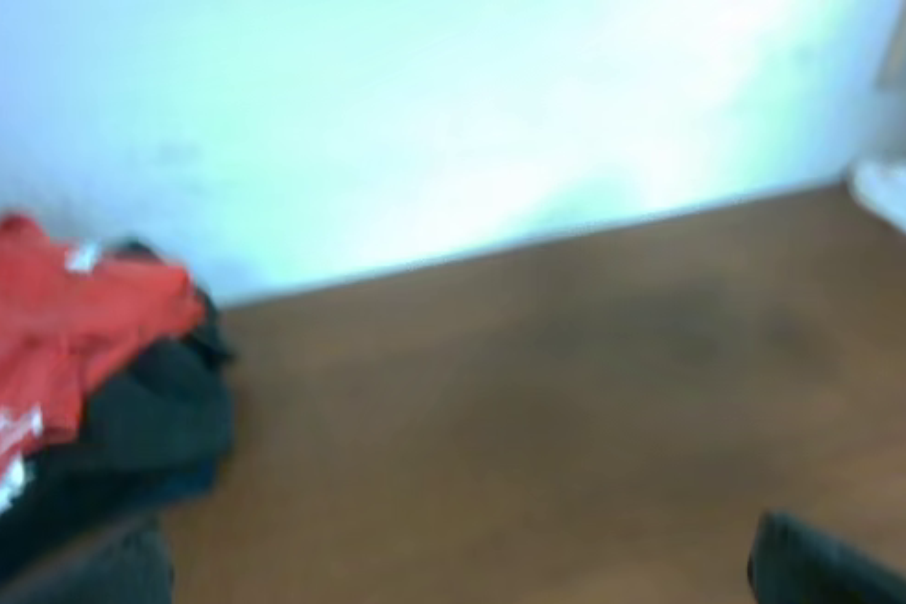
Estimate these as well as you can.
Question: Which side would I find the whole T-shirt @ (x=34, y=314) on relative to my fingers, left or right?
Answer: left

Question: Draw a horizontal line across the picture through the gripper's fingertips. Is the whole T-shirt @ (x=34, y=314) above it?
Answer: yes

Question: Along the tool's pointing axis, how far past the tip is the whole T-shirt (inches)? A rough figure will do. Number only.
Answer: 12

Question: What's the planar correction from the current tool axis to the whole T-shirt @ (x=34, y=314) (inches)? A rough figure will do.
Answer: left 12; down 4

